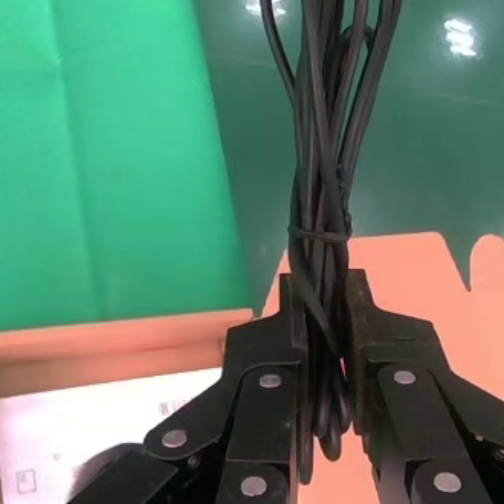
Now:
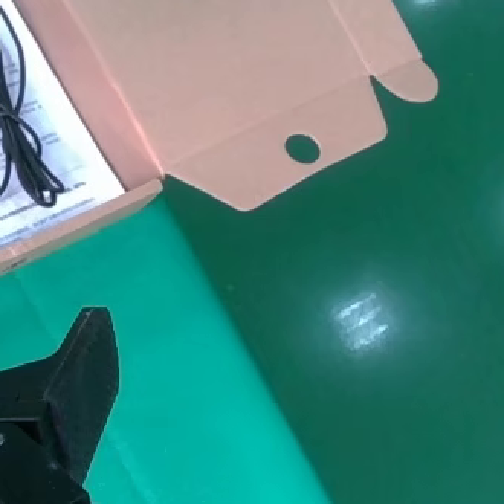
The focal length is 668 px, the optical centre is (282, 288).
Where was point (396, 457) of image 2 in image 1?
out of view
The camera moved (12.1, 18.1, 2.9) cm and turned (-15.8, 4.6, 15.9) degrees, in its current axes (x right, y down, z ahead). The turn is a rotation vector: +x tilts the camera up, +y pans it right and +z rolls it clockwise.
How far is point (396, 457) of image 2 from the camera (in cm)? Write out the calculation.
In image 1: out of view, so can't triangulate
Depth ≈ 47.9 cm
